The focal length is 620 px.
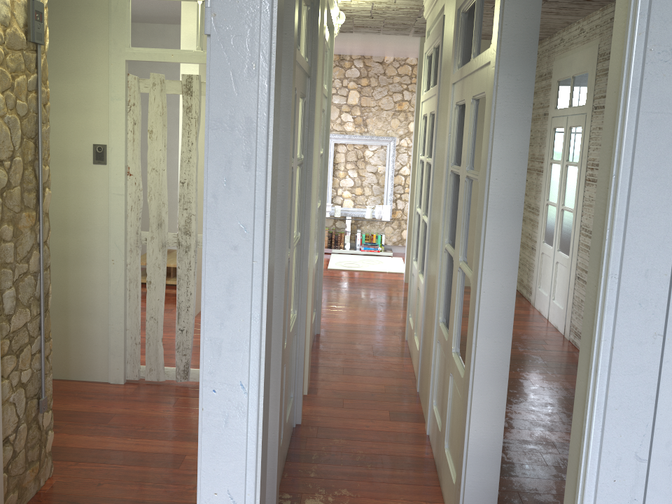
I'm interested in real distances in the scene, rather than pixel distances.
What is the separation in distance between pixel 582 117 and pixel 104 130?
4131 mm

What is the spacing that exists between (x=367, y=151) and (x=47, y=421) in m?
7.10

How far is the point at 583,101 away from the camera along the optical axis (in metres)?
5.65

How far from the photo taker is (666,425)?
1.27 metres

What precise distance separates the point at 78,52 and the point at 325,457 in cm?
294

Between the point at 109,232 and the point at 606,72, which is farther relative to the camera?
the point at 606,72

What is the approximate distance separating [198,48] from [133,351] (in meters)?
2.10

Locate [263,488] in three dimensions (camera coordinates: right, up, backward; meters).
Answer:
(-0.16, -0.53, -1.41)

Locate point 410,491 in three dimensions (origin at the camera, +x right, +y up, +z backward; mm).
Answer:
(377, -1209, -3202)

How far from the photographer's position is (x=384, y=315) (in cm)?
630

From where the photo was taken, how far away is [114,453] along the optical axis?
3417 millimetres

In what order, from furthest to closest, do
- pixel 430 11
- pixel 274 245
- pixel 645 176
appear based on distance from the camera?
pixel 430 11
pixel 274 245
pixel 645 176

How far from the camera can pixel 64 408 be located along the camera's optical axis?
12.9ft

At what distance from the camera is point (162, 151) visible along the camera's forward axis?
4.07 meters

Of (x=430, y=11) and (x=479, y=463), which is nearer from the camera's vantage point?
(x=479, y=463)

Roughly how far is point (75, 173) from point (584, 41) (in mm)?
4554

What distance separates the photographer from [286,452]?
3461 mm

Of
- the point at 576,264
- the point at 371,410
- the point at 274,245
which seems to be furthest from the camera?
the point at 576,264

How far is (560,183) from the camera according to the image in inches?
243

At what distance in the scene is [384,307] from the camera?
259 inches

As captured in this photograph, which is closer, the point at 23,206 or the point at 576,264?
the point at 23,206

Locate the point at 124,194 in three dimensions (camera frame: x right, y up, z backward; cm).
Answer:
(-140, 38, -408)

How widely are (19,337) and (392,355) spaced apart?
10.0 feet
